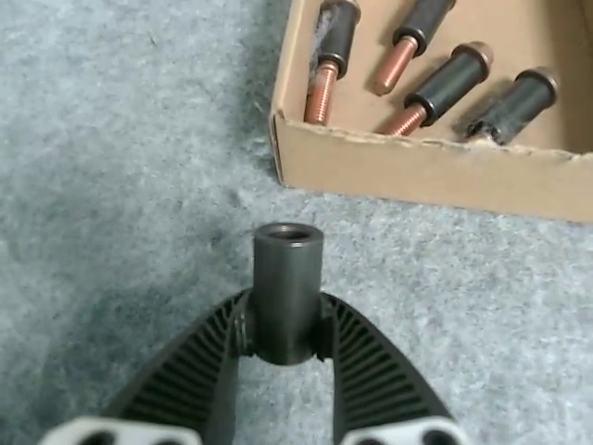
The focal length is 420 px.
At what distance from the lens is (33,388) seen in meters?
0.147

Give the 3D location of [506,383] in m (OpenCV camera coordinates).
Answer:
(0.071, 0.057, 0.149)

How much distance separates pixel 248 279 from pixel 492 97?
0.143 metres

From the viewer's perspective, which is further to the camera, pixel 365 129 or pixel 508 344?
pixel 365 129

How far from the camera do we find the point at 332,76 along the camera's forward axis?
0.634 ft

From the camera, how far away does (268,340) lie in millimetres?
114

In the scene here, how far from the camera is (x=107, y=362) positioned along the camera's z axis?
15.1 cm

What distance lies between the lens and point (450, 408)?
0.146 metres

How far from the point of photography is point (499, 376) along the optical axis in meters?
0.150

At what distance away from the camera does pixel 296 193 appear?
0.181m

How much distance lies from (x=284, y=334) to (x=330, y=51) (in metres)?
0.135

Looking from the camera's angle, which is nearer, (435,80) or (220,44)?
(435,80)

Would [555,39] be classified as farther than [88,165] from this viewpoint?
Yes

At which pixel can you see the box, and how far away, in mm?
(426, 171), 152 mm

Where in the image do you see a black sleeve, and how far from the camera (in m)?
[288,288], 0.109 m

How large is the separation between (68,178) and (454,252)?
16.7 centimetres

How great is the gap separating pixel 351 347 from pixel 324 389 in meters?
0.055

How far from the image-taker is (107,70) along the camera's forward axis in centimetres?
20.9

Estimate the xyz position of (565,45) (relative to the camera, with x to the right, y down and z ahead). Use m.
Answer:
(0.133, -0.091, 0.214)
